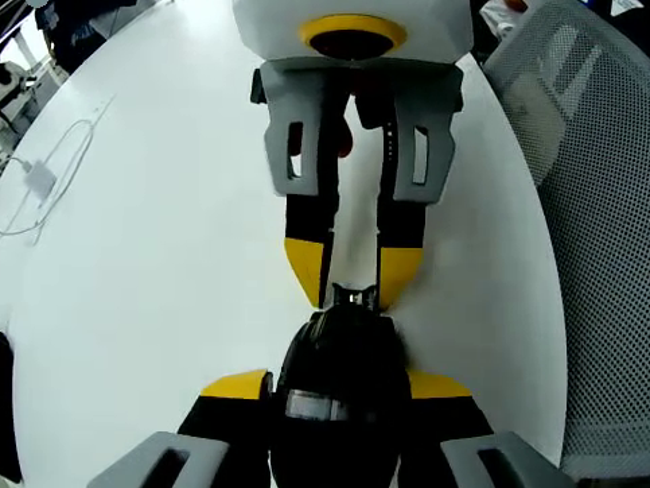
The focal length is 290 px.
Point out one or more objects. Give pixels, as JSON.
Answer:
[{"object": "mesh chair", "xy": [647, 251]}]

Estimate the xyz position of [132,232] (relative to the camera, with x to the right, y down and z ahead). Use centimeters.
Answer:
(-17.9, -1.0, 22.1)

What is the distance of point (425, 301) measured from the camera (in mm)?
173

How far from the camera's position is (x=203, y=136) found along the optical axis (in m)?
0.261

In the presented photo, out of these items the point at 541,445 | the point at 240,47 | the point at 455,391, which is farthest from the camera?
the point at 240,47

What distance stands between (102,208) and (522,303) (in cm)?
40.1

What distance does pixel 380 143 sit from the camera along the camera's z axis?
229 mm

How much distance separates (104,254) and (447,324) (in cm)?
30.1

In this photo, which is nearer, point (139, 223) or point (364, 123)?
point (364, 123)

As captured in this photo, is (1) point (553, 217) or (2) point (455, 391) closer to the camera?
(2) point (455, 391)

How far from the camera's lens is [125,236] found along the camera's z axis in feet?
0.725

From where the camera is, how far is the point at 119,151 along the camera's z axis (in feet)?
0.925

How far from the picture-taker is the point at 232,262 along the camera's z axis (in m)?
0.197

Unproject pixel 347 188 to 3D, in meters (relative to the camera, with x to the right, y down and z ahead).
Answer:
(0.017, -0.042, 0.213)

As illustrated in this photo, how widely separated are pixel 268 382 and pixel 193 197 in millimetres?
183

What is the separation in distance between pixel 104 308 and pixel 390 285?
23.9cm

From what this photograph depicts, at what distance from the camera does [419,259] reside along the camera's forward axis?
14.0 cm

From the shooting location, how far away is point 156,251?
0.688 ft
